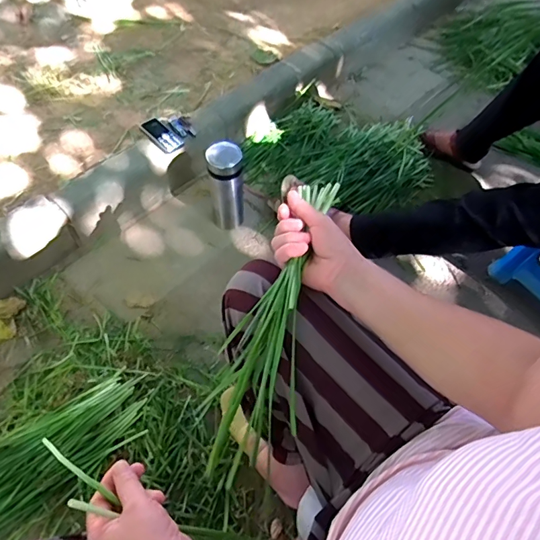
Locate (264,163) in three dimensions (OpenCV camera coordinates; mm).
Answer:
(-17, -322, 1308)

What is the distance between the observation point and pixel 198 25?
5.387ft

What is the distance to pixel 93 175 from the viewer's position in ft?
3.522

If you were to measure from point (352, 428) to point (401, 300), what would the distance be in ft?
0.500

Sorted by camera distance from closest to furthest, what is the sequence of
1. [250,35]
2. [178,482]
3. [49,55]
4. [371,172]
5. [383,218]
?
1. [178,482]
2. [383,218]
3. [371,172]
4. [49,55]
5. [250,35]

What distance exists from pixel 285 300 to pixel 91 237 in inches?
30.87

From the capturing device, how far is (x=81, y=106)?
1.301 m

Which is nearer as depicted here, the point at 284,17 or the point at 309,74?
the point at 309,74

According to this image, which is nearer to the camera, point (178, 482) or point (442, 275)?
point (178, 482)

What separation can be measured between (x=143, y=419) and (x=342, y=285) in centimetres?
57.7

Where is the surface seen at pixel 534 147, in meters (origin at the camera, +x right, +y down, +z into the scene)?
(0.848, -0.392, 1.382)

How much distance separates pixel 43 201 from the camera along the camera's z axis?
1.004 meters

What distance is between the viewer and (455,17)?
6.278ft

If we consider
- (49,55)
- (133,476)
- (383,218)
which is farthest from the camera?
(49,55)

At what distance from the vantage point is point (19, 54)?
1.431 m

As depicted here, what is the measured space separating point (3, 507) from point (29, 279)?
1.600ft

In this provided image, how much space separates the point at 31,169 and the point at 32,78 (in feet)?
1.345

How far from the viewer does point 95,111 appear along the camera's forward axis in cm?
129.5

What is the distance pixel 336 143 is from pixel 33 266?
0.910 meters

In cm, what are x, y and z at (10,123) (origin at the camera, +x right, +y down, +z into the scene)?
(-74.2, -42.0, 123.5)

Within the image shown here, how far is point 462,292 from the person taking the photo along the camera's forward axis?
1.120 metres

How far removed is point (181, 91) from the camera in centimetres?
139.3

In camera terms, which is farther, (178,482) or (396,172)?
(396,172)
